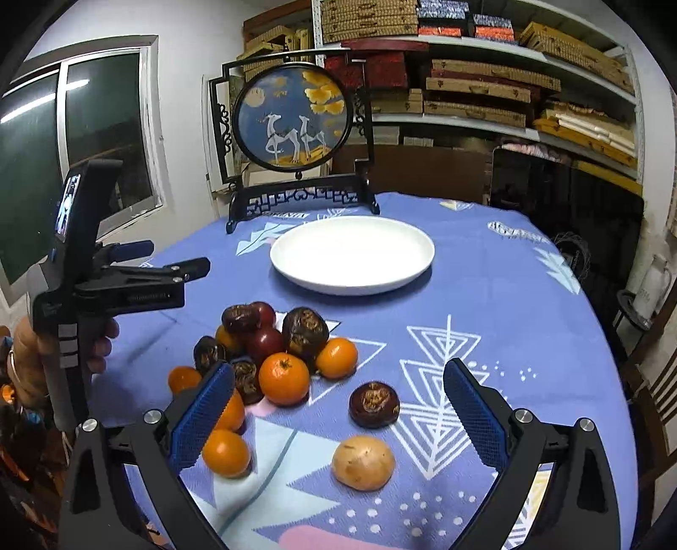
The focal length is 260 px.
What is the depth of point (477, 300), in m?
0.315
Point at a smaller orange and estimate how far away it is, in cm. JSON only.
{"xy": [337, 359], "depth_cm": 22.3}
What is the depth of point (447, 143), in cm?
111.5
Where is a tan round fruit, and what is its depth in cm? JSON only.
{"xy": [363, 463], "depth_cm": 13.7}
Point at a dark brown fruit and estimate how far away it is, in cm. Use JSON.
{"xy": [375, 402], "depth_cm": 18.9}
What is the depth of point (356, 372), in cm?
24.0
